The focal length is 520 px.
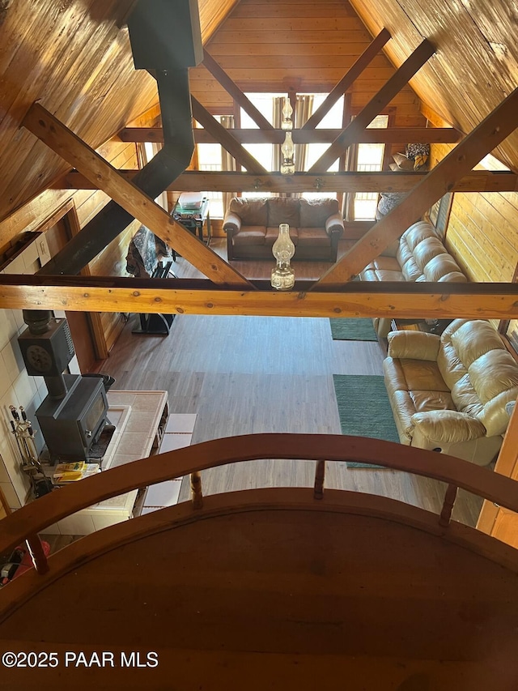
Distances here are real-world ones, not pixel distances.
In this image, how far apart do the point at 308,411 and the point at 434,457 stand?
13.7 feet

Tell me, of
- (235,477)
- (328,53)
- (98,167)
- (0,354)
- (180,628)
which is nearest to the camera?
(180,628)

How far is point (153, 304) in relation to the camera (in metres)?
3.19

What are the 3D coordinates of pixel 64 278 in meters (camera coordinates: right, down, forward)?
(-1.21, -0.42, 3.23)

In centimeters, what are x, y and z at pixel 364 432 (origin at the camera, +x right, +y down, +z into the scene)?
(112, 92, 549)

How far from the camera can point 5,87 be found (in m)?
2.26

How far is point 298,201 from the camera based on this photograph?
920 centimetres

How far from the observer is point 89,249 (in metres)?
3.48

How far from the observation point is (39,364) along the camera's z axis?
4.22 meters

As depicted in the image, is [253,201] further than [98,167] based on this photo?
Yes

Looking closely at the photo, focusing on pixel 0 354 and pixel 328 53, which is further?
pixel 328 53

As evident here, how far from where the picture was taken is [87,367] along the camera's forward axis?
633cm

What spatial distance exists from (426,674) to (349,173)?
14.4 feet

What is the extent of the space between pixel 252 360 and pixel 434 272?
2.57 metres

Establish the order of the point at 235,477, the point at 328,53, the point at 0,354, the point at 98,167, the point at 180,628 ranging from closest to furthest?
the point at 180,628 < the point at 98,167 < the point at 0,354 < the point at 235,477 < the point at 328,53

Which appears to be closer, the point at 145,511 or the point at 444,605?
the point at 444,605

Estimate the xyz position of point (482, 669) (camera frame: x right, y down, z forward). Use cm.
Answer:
(61, 89, 142)

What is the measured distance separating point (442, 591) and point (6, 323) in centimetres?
379

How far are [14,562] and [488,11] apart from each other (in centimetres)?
473

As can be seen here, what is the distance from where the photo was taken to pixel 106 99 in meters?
4.16

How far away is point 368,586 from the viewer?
1611mm

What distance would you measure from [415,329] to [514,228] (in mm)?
1610

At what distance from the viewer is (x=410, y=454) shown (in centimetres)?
162
